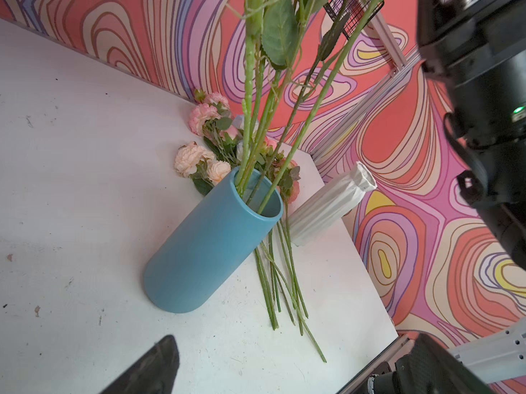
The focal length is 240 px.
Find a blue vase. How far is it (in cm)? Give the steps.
Position in the image: (222, 230)
Edge pixels: (185, 219), (237, 267)
Span in the image = √((237 - 185)² + (267 - 219)²) = 71 px
Physical span ≈ 7.9 cm
Depth = focal length × physical span / span in the image = 240 × 7.9 / 71 = 26.7 cm
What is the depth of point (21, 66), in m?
0.381
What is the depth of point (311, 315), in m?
0.523
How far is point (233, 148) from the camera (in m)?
0.609
